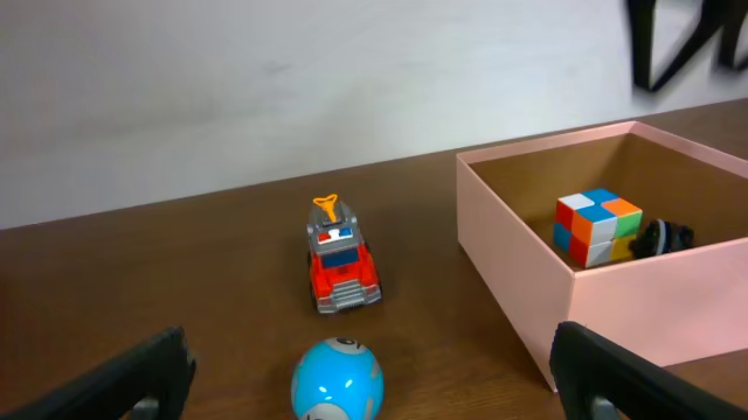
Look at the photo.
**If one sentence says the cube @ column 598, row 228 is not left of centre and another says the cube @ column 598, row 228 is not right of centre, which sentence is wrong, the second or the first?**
the second

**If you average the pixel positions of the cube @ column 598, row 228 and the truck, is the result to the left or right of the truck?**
right

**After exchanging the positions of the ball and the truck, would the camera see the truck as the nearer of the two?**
yes

